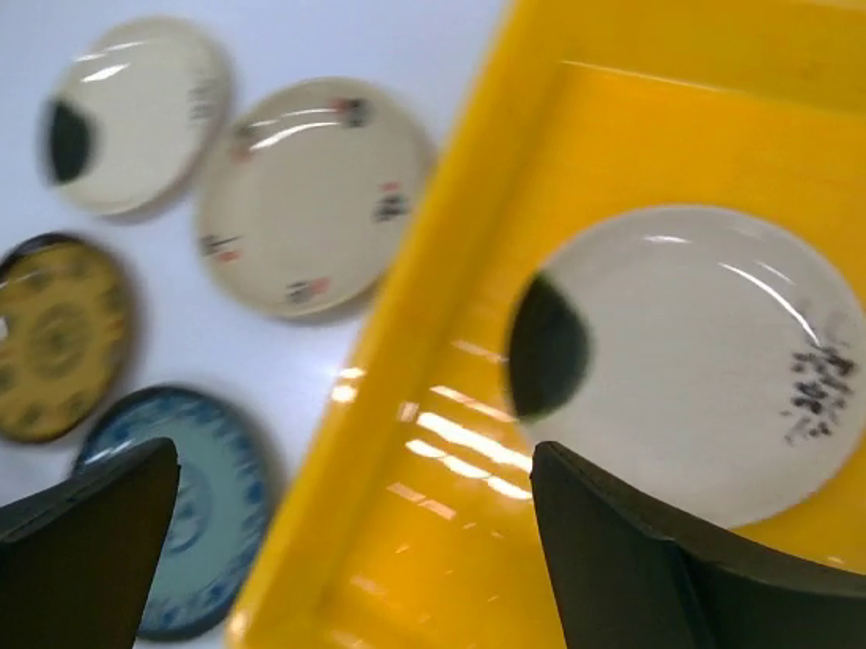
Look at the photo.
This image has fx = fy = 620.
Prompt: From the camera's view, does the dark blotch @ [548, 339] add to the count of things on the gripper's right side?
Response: Yes.

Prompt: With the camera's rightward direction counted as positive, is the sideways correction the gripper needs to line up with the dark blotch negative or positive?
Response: Positive.

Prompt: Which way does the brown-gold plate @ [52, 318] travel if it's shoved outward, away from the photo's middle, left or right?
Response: Left.

